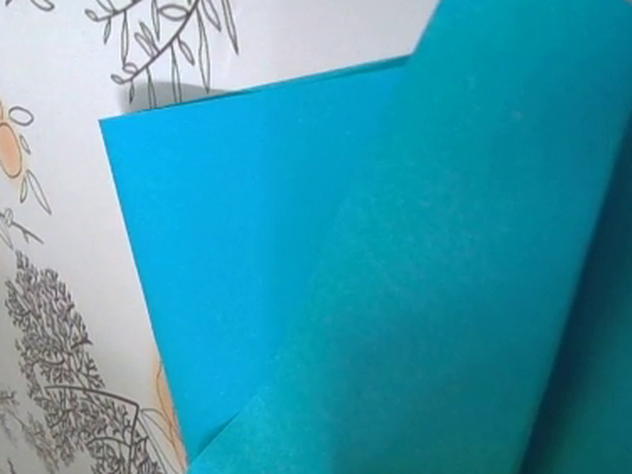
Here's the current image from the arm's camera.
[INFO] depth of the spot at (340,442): 85 mm.
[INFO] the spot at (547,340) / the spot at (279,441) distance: 46 mm.
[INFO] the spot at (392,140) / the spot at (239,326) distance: 40 mm.
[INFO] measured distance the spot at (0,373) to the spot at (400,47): 169 mm.
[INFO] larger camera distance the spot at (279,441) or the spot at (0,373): The spot at (0,373).
